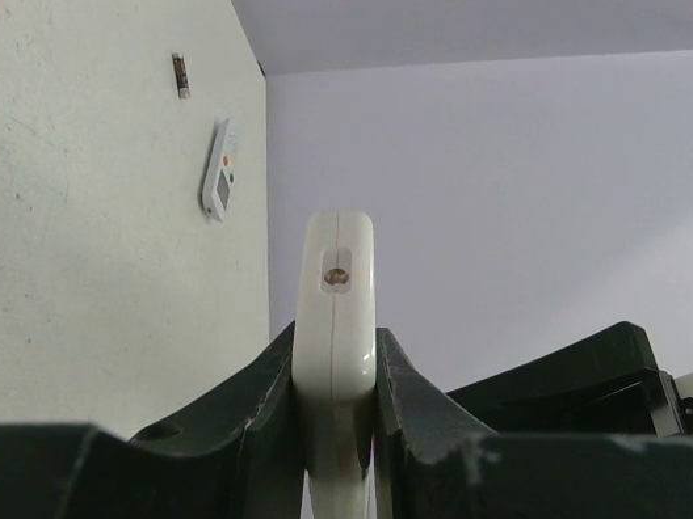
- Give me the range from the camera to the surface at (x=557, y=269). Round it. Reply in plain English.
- The z-distance from the camera to the surface at (x=557, y=269) is 89 centimetres.
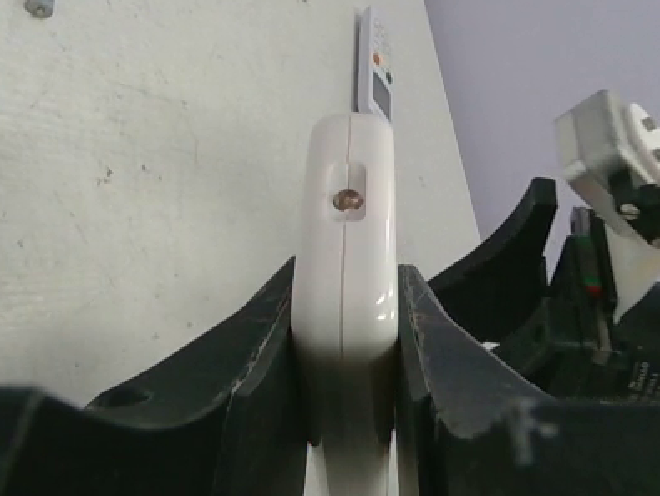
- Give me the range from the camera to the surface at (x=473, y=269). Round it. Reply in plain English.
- The z-distance from the camera to the surface at (x=473, y=269) is 31 centimetres.
